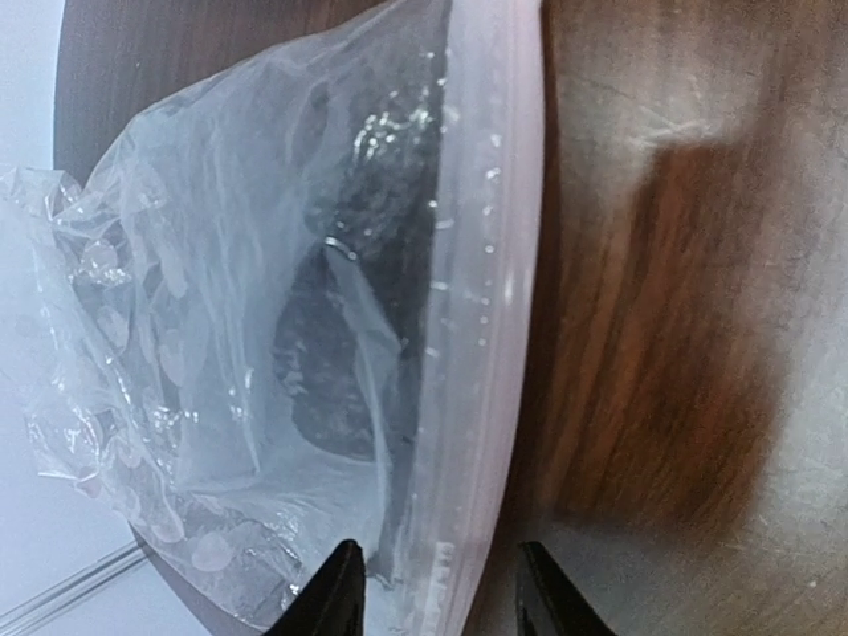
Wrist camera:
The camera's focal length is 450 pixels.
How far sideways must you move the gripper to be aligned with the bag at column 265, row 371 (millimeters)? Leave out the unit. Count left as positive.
50

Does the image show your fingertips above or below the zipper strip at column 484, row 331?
below

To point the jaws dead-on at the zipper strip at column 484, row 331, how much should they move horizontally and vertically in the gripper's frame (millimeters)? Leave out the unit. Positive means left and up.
[-8, 52]

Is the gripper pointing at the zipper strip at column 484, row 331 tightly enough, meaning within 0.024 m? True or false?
false

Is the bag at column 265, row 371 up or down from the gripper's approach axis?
up

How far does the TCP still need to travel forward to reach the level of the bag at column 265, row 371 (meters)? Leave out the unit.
0.043

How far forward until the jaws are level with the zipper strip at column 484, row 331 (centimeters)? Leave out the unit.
1.4

